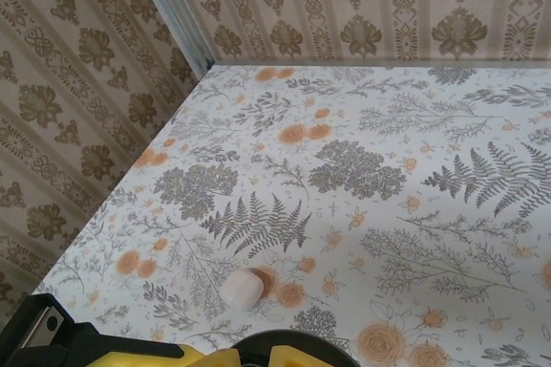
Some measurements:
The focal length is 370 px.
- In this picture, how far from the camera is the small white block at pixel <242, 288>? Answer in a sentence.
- The small white block at pixel <242, 288> is at a depth of 41.6 cm.
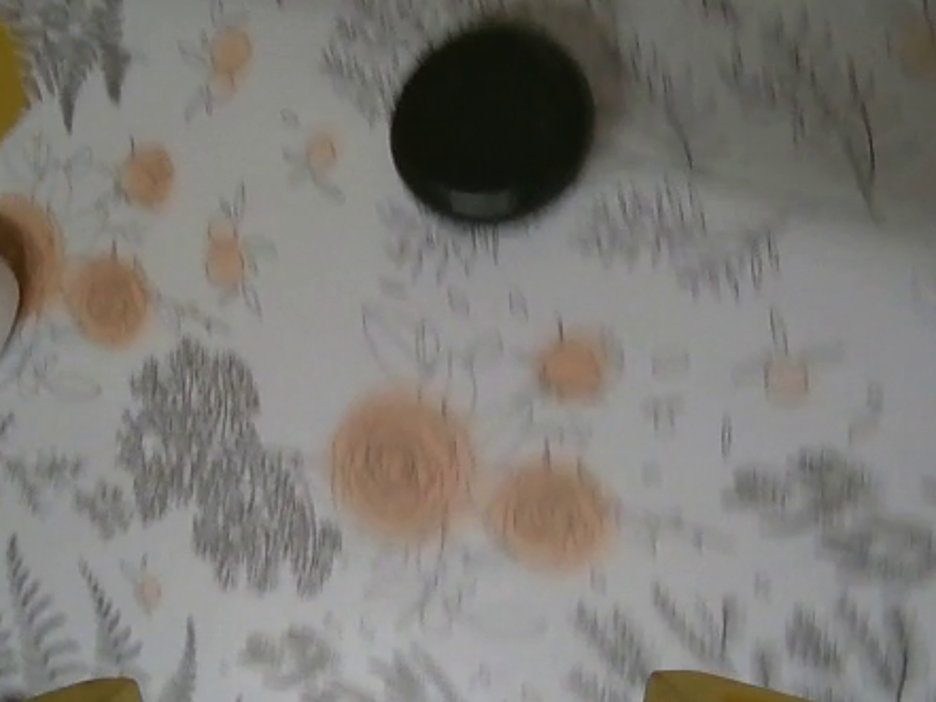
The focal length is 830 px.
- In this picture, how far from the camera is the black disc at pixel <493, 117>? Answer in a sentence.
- The black disc at pixel <493, 117> is at a depth of 19.2 cm.
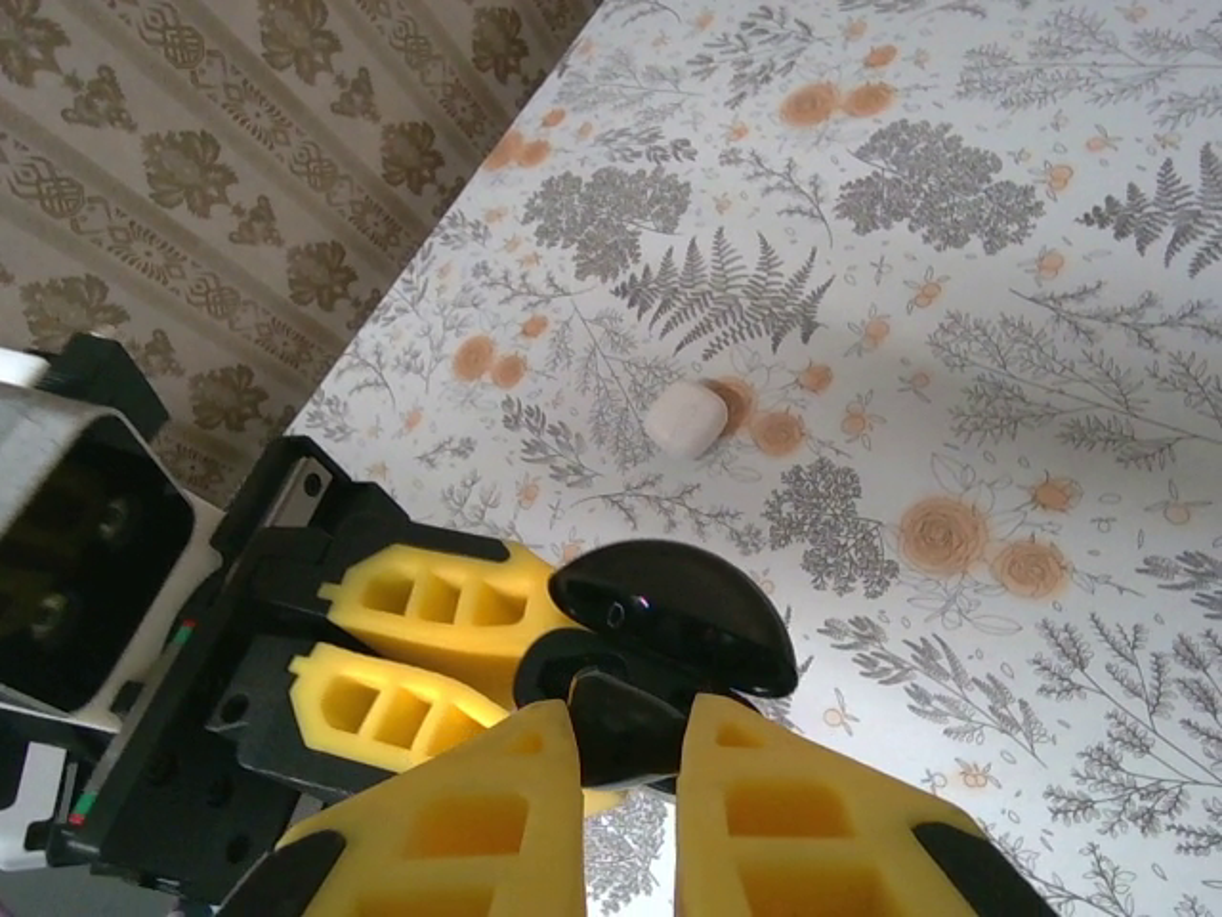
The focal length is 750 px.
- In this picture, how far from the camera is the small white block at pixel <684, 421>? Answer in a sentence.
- The small white block at pixel <684, 421> is at a depth of 44.1 cm.
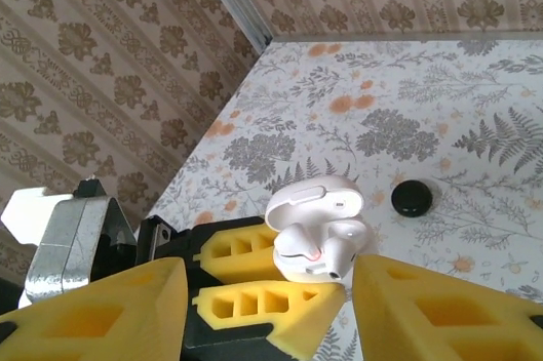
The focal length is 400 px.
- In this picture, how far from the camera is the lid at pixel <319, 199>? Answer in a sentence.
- The lid at pixel <319, 199> is at a depth of 17.5 cm.
